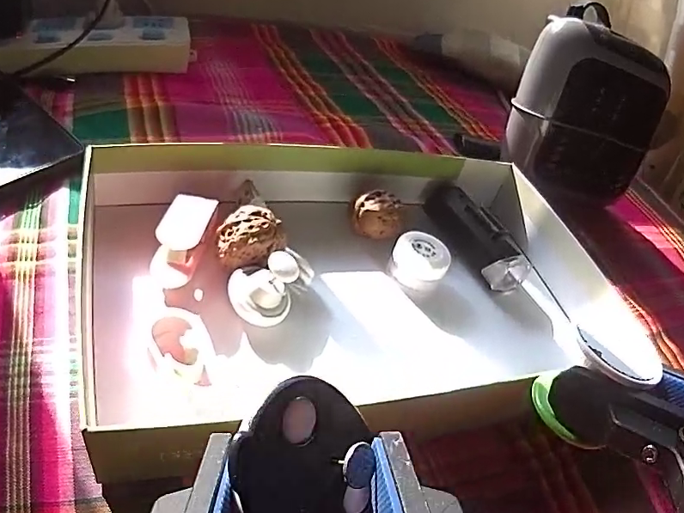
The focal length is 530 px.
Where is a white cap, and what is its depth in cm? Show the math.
Position in the image: (422, 258)
Edges: (393, 245), (443, 278)
Apparent size = √((443 − 393)² + (278 − 245)²) = 60 px
Actual size ≈ 2.8 cm
Distance = focal length × actual size / apparent size = 530 × 2.8 / 60 = 24.7 cm
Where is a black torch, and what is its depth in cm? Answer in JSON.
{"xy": [482, 231], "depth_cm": 26.5}
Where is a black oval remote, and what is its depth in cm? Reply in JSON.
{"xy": [302, 473], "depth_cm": 11.0}
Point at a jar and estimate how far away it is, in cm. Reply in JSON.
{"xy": [546, 408], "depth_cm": 14.8}
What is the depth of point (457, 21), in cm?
55.0
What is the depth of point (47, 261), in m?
0.217
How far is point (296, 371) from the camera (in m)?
0.206
